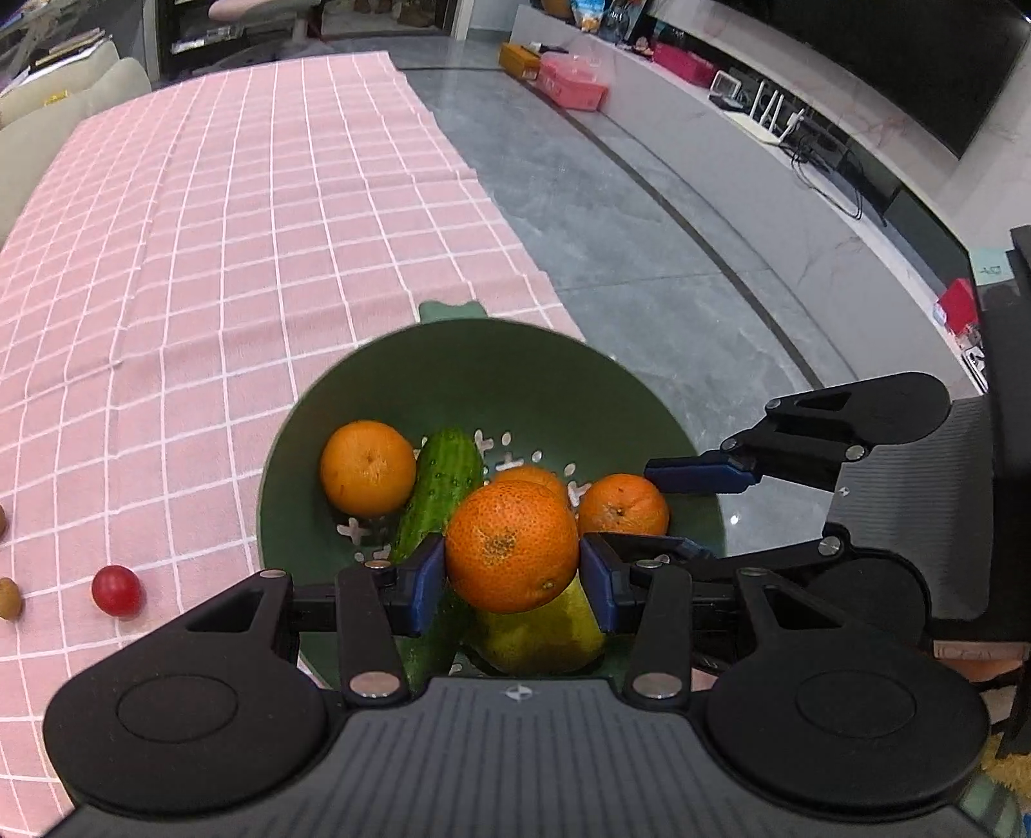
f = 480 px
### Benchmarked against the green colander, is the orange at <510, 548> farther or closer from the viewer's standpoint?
Closer.

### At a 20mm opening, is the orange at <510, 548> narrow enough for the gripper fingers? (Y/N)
N.

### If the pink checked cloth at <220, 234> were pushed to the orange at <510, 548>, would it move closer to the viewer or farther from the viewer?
Closer.

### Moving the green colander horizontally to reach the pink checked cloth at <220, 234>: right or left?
Left.

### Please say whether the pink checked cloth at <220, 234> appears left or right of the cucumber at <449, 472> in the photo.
Left.

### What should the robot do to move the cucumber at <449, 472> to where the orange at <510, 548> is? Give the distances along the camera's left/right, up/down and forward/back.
Right: 30mm, down: 13mm, back: 93mm.

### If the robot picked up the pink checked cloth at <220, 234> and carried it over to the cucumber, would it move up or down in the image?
Down.

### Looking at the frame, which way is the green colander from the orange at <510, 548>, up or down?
Up.

